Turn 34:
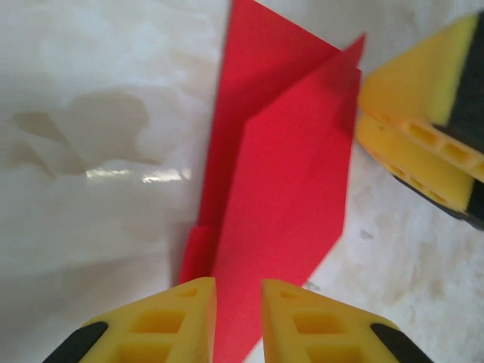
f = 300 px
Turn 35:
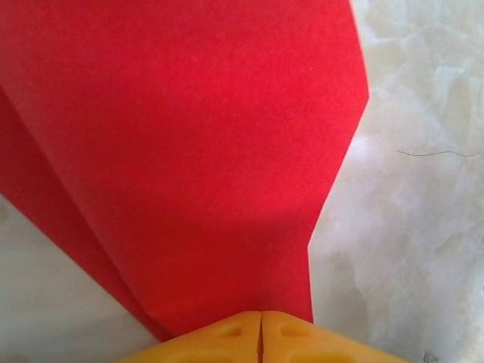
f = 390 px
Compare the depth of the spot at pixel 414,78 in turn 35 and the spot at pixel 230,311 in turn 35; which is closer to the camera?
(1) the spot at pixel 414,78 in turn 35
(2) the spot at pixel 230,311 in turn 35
2
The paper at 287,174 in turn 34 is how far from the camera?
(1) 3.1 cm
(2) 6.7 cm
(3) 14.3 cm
3
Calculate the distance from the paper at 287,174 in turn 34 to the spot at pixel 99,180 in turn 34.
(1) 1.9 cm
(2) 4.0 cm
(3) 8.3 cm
3
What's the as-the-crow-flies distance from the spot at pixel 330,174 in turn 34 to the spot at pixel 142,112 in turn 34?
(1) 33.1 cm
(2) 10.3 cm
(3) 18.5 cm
2
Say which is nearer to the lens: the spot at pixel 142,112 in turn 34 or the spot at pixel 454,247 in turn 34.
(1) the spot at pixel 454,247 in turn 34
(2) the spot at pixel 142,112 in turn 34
2
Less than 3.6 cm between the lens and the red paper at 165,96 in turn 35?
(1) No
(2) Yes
1
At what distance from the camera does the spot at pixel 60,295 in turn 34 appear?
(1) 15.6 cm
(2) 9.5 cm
2
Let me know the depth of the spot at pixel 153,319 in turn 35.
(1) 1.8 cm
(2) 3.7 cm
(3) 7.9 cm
3
